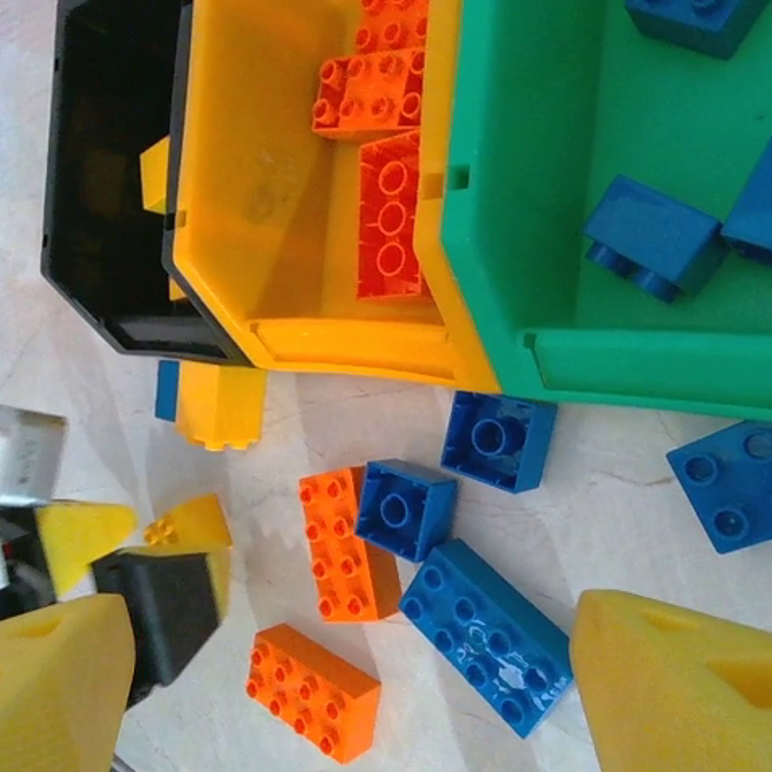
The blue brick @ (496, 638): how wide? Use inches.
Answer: 1.4
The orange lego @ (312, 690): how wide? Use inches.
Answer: 1.4
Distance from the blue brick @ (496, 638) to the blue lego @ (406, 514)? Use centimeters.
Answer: 5.4
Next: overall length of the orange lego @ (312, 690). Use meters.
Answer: 0.066
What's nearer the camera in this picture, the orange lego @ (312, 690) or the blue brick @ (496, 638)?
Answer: blue brick
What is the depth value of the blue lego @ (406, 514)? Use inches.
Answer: 9.6
